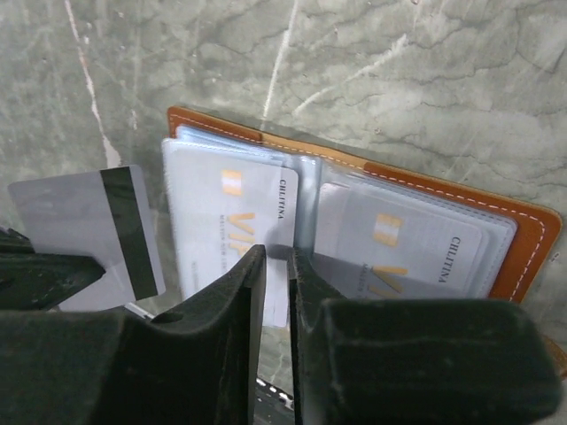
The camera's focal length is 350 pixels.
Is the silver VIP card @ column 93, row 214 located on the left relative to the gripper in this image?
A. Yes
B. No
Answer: A.
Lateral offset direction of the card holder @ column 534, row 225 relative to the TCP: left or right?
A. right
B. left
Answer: A.
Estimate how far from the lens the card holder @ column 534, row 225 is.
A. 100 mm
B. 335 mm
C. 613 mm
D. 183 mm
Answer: A.
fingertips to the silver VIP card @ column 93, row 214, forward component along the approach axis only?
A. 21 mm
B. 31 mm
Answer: A.
